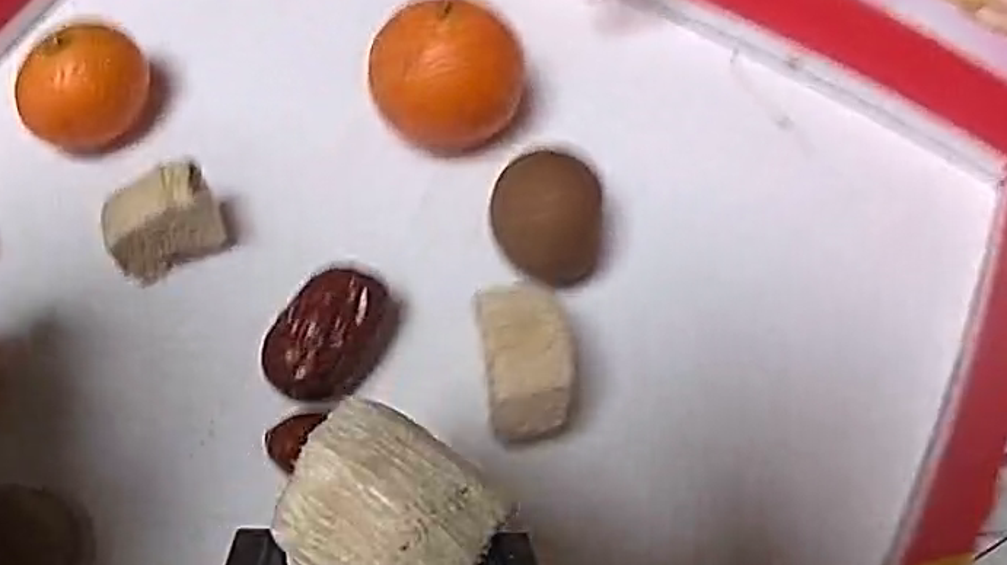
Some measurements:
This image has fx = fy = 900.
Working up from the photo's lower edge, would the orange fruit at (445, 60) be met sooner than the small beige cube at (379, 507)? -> no
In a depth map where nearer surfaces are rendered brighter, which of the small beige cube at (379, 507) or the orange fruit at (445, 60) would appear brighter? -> the small beige cube
